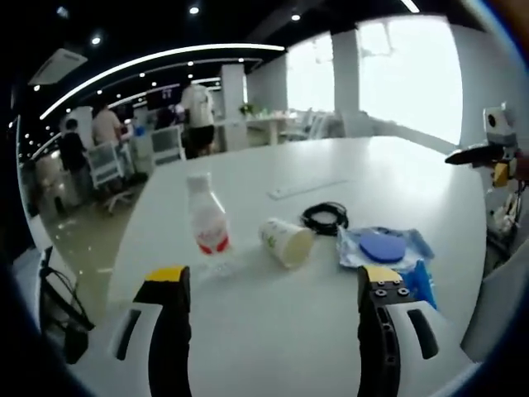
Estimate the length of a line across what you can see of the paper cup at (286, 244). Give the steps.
True size ≈ 9.2 cm
Endpoints: (259, 235), (309, 252)
Apparent size = √((309 − 259)² + (252 − 235)²) = 53 px
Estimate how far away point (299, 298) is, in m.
0.224
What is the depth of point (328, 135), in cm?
239.2
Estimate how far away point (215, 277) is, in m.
0.260
